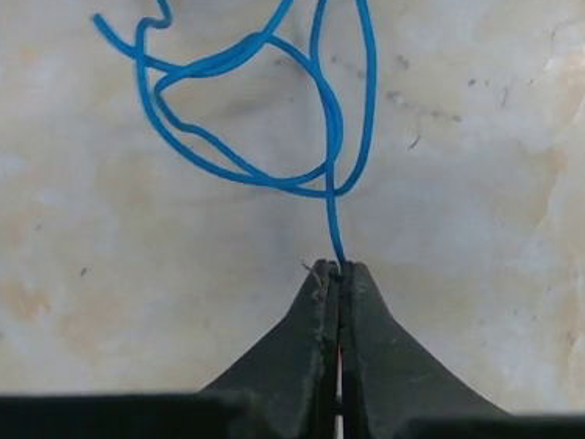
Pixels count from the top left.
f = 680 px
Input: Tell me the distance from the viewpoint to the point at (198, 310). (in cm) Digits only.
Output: 18.1
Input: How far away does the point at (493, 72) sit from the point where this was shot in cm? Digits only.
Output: 14.4
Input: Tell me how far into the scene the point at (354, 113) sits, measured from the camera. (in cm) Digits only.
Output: 15.5
